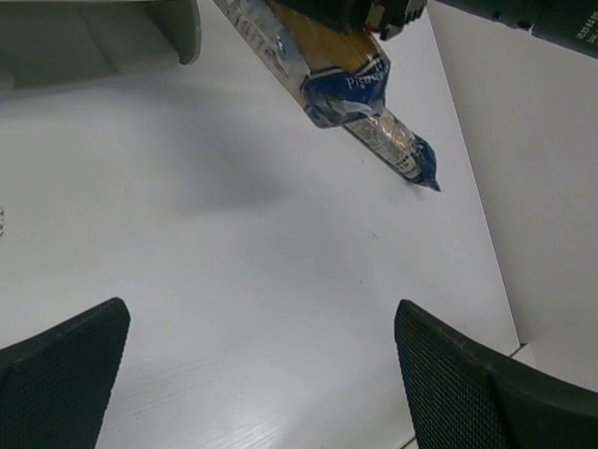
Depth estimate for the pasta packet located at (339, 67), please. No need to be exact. 25 cm
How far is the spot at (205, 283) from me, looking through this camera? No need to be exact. 39 cm
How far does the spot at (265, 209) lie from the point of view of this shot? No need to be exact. 46 cm
